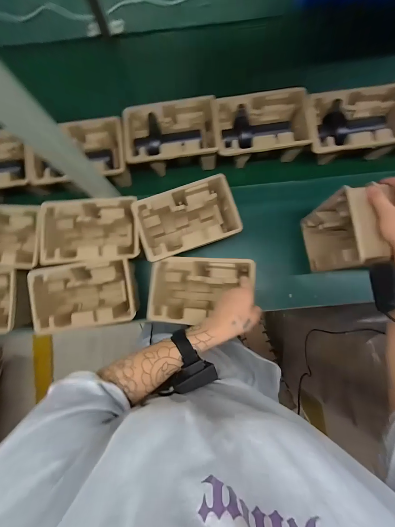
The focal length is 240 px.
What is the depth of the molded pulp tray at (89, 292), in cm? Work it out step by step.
Edge pixels: (29, 300), (136, 286)
True size ~ 27.1 cm
Size in pixels = sqrt((136 - 29)**2 + (300 - 286)**2) = 108 px
Depth = focal length * true size / size in pixels = 240 * 27.1 / 108 = 60.2 cm
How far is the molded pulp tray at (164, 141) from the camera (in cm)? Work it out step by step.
Edge pixels: (123, 136), (217, 136)
True size ~ 24.4 cm
Size in pixels = 217 - 123 = 94 px
Depth = focal length * true size / size in pixels = 240 * 24.4 / 94 = 62.3 cm
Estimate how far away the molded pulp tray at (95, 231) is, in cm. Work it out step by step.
Edge pixels: (39, 236), (137, 228)
True size ~ 24.8 cm
Size in pixels = sqrt((137 - 39)**2 + (236 - 228)**2) = 98 px
Depth = focal length * true size / size in pixels = 240 * 24.8 / 98 = 60.7 cm
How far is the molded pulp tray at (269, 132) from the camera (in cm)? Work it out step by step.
Edge pixels: (218, 134), (309, 122)
True size ~ 23.4 cm
Size in pixels = sqrt((309 - 218)**2 + (134 - 122)**2) = 92 px
Depth = focal length * true size / size in pixels = 240 * 23.4 / 92 = 61.0 cm
